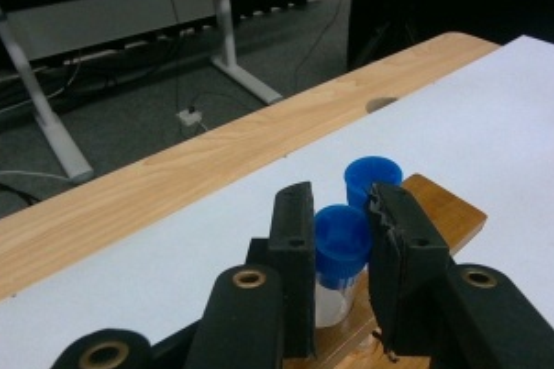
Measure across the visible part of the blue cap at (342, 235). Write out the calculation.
Physical size ≈ 1.8 cm
Endpoints: (341, 204), (345, 279)
Apparent size = √((345 - 341)² + (279 - 204)²) = 75 px
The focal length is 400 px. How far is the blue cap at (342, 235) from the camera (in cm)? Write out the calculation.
Distance from the camera = focal length · physical size / apparent size = 400 · 1.8 / 75 = 9.6 cm
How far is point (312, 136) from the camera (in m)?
0.38
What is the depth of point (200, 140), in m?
0.37
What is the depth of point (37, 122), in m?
1.47
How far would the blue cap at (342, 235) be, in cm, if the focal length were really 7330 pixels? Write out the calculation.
Distance from the camera = focal length · physical size / apparent size = 7330 · 1.8 / 75 = 175.9 cm
